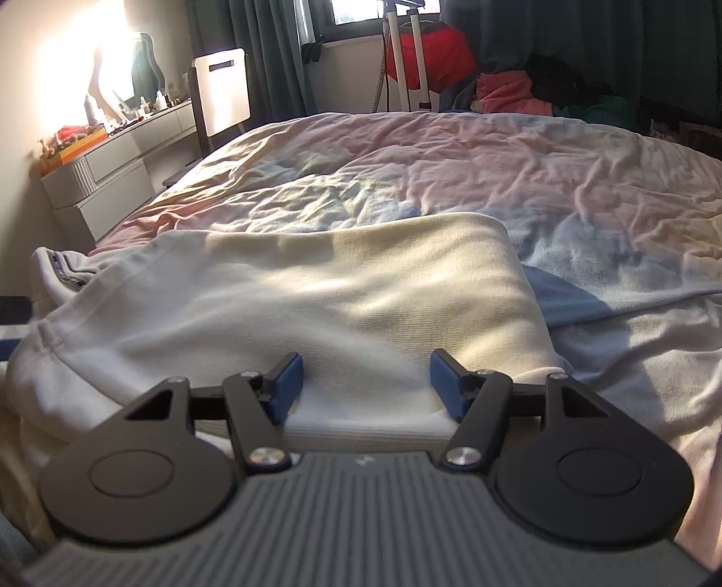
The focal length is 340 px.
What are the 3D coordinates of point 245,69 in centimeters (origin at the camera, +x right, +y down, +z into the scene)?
(-57.2, -99.0, 125.1)

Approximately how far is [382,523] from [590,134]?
687 millimetres

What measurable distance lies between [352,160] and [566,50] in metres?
1.409

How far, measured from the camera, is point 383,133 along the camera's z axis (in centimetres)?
55.7

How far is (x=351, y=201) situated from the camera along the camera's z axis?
400mm

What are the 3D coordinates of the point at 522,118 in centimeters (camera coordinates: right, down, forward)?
(29.6, -31.6, 54.1)

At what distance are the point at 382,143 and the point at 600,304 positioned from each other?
0.438m

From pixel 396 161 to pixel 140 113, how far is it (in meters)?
1.550

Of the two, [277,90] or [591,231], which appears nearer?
[591,231]

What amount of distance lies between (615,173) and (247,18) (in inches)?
77.68

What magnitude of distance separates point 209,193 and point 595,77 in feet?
5.528

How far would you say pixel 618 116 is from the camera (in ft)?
2.706

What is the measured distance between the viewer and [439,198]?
0.378m

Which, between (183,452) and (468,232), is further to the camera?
(468,232)

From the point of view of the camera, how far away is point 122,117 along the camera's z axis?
1189mm

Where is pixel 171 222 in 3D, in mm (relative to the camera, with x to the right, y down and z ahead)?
(-261, -81, 384)

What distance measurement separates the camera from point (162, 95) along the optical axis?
1.352m

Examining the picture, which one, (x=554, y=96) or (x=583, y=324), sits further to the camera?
(x=554, y=96)

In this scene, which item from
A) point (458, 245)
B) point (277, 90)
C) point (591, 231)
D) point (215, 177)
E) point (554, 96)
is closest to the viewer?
point (458, 245)

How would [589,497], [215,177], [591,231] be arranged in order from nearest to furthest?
[589,497] < [591,231] < [215,177]

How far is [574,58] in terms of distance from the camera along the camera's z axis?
42.49 inches

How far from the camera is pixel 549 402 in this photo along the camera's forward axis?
2.82 inches

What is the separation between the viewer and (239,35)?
4.796 feet
